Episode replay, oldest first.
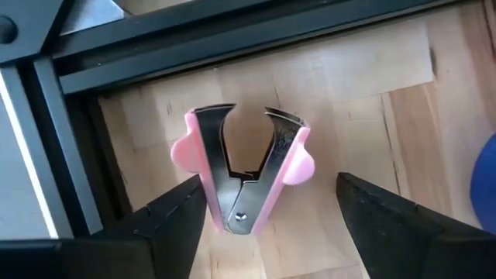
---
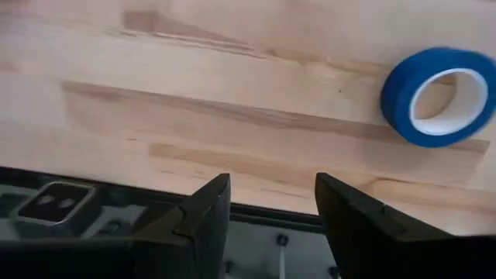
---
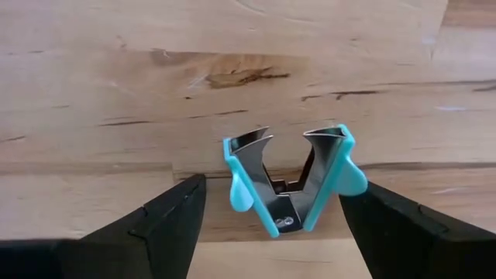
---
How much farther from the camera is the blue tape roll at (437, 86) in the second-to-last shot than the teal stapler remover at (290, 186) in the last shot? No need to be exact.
6 cm
